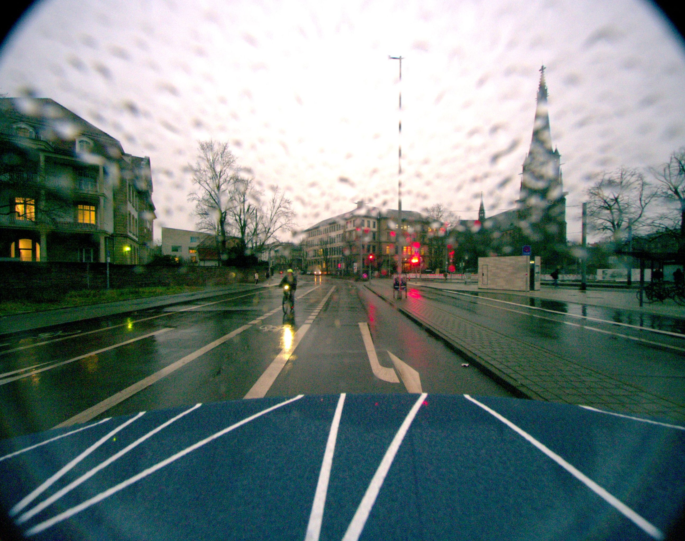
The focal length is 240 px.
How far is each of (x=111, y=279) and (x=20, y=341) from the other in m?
19.4

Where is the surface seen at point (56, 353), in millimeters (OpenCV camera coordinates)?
(-6494, 1809, 5446)

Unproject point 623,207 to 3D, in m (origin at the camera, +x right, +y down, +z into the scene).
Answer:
(47.70, -11.23, 41.06)

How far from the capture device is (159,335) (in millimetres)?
6835

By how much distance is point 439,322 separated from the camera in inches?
279

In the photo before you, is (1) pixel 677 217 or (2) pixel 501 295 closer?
(2) pixel 501 295

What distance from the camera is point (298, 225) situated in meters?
36.6

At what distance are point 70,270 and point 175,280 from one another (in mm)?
7377

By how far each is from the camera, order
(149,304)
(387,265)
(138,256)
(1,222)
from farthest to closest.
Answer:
(387,265) → (138,256) → (1,222) → (149,304)

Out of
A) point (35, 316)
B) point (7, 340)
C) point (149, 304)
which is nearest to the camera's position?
point (7, 340)

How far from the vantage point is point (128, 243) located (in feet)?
105

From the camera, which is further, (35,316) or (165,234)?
(165,234)

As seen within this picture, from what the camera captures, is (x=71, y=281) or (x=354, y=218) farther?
(x=354, y=218)

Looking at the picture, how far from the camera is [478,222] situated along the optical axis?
69850 millimetres

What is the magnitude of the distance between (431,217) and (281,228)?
4460 centimetres

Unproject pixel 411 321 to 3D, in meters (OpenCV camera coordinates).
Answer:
(2.06, 1.46, 7.29)

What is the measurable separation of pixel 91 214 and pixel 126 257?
877 centimetres

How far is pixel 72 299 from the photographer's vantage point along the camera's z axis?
12.8m

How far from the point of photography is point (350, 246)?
72980mm

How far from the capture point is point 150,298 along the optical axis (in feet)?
47.7

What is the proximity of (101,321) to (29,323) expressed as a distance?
5.73 ft

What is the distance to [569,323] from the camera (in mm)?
8010

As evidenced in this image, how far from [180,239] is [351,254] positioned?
55510 millimetres
